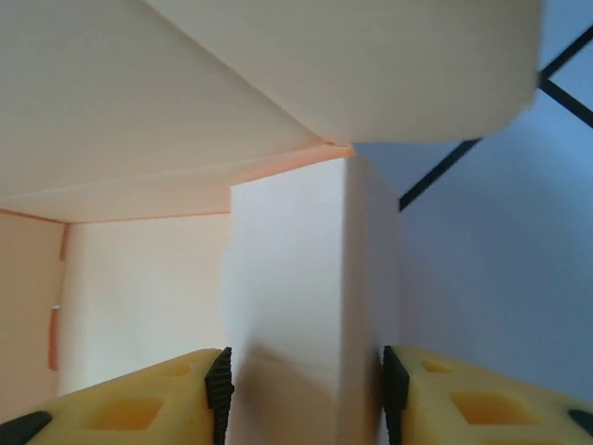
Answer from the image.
I'd like the distance from the camera to pixel (x=154, y=384).
A. 2.0 cm
B. 1.0 cm
C. 3.8 cm
D. 7.3 cm
Answer:
D
How far do you reckon pixel (x=516, y=364) is from pixel (x=364, y=229)?
A. 3.9 cm
B. 8.1 cm
Answer:
B
How far away from the viewer does pixel (x=364, y=229) sit?
A. 8.4 cm
B. 17.7 cm
Answer:
A
